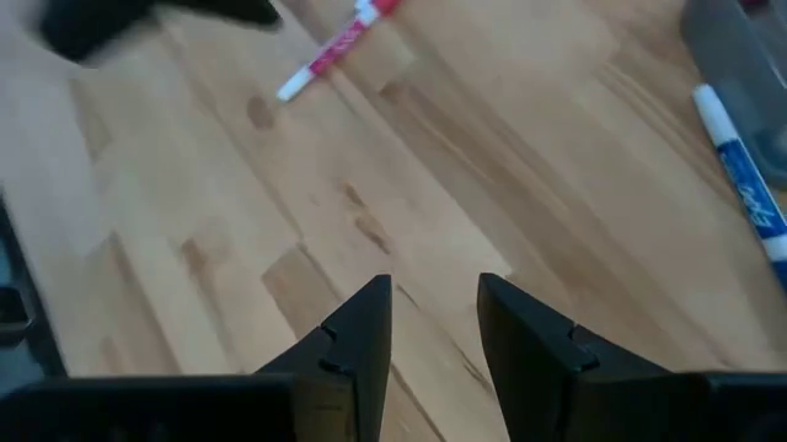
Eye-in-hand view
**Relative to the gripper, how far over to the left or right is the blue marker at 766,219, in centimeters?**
Maybe 15.7 centimeters right.

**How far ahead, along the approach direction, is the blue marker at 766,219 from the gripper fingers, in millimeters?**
Approx. 74 millimeters.

